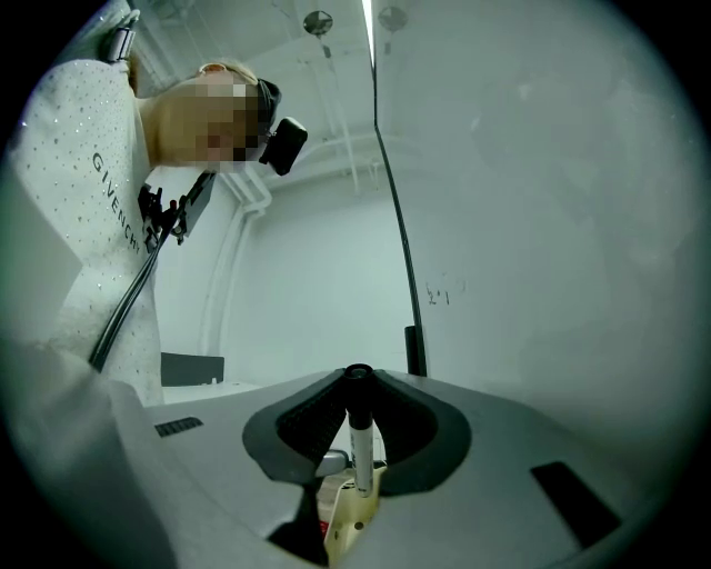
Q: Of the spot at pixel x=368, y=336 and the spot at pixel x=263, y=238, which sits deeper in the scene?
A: the spot at pixel x=263, y=238
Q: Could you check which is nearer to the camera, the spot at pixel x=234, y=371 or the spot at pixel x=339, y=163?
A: the spot at pixel x=234, y=371
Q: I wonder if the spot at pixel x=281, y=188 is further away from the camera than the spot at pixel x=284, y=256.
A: yes
